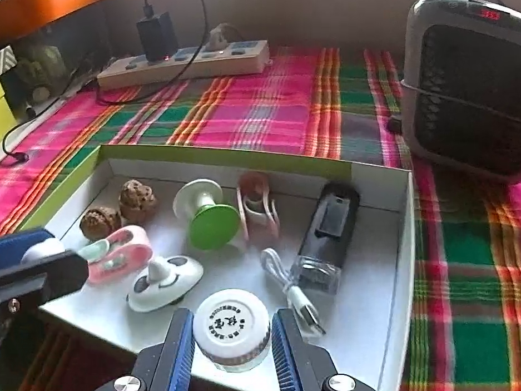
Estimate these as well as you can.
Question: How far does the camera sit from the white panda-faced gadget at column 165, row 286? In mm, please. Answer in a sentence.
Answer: Seen from the camera, the white panda-faced gadget at column 165, row 286 lies at a depth of 172mm.

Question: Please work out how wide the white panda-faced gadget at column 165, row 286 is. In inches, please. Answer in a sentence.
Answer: Side to side, the width of the white panda-faced gadget at column 165, row 286 is about 1.0in.

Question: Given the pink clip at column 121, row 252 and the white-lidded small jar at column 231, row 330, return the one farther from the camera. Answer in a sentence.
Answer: Of the pink clip at column 121, row 252 and the white-lidded small jar at column 231, row 330, the more remote from the camera is the pink clip.

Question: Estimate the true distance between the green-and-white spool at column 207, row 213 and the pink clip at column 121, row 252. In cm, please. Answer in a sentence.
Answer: The green-and-white spool at column 207, row 213 and the pink clip at column 121, row 252 sit about 5.9cm from each other.

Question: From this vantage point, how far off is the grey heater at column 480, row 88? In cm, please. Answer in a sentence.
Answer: The grey heater at column 480, row 88 has a depth from the camera of 16.6cm.

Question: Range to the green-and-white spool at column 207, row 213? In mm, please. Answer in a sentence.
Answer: From the viewpoint of this photo, the green-and-white spool at column 207, row 213 is 192mm away.

